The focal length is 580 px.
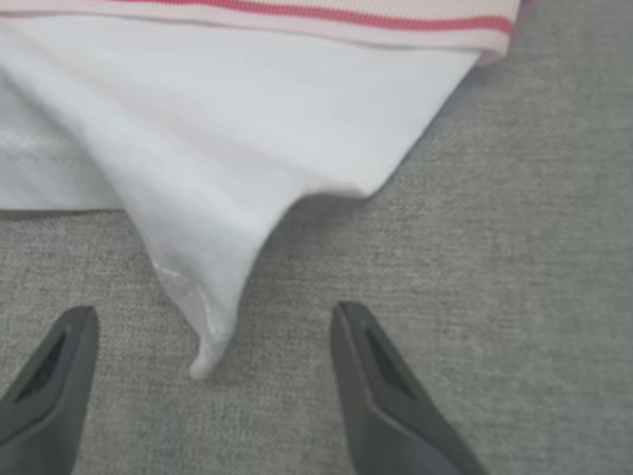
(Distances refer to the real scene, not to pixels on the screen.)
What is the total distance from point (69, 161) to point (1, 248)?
27 millimetres

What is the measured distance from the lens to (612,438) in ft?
0.361

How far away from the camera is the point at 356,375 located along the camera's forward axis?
0.283ft

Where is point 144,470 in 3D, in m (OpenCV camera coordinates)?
(-0.034, 0.046, 0.108)

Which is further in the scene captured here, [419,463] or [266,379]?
[266,379]

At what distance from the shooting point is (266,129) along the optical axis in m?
0.126

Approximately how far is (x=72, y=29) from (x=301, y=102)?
0.187ft

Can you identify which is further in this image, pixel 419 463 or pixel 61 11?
pixel 61 11

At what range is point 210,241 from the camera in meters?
0.101

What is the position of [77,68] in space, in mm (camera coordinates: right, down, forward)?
(-54, -38, 126)

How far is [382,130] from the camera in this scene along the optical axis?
12.6 cm

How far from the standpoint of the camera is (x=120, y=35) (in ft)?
0.429

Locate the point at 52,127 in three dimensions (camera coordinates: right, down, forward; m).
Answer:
(-0.060, -0.025, 0.125)

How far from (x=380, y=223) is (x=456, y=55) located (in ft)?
0.128

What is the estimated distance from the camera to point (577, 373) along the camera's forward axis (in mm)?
115

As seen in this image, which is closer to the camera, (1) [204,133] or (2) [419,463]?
(2) [419,463]

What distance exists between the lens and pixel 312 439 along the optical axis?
0.111 meters

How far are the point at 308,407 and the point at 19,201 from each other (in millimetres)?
83

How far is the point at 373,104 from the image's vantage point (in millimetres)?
128
